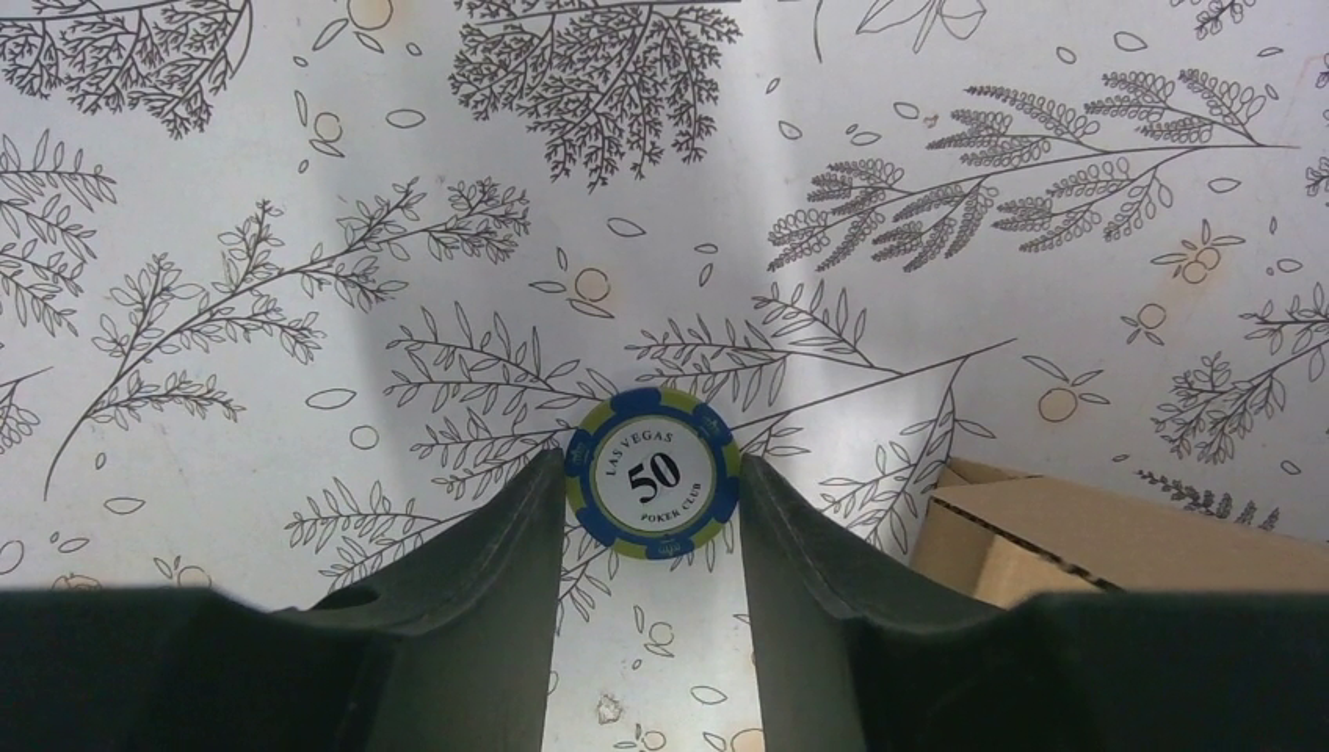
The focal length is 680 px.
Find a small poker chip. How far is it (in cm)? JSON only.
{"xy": [652, 447], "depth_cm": 14.7}
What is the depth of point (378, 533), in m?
0.156
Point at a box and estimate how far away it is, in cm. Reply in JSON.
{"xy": [1027, 533], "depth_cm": 12.2}
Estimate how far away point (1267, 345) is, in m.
0.149
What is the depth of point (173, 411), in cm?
15.1
